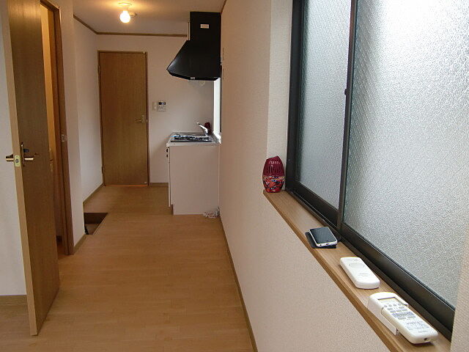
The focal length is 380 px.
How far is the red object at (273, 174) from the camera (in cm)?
174.6
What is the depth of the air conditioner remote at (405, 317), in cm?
73.9
